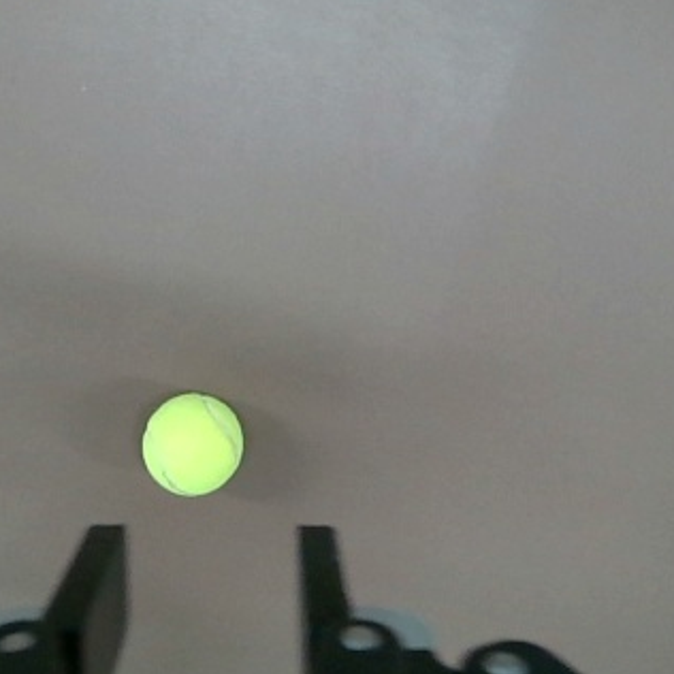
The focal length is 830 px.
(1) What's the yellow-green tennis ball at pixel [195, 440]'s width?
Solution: About 6.2 cm
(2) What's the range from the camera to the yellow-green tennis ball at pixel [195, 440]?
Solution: About 51.6 cm
